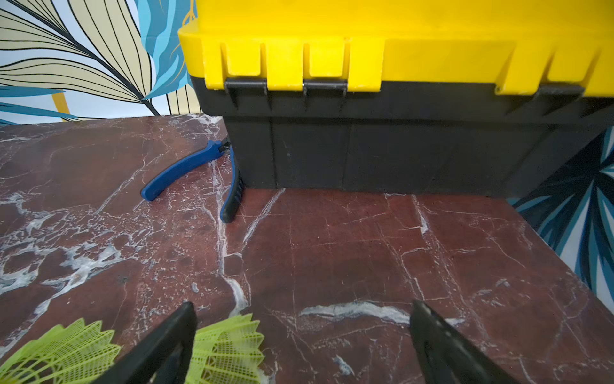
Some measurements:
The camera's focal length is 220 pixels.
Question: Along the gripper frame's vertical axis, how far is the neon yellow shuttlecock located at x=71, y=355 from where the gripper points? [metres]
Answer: down: 0.071

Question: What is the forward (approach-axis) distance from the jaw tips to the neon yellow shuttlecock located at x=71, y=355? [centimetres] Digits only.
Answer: 1.9

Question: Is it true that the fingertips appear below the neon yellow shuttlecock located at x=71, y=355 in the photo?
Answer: no

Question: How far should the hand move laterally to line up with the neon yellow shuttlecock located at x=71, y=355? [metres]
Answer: left: 0.156

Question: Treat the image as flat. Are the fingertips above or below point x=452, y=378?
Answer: above

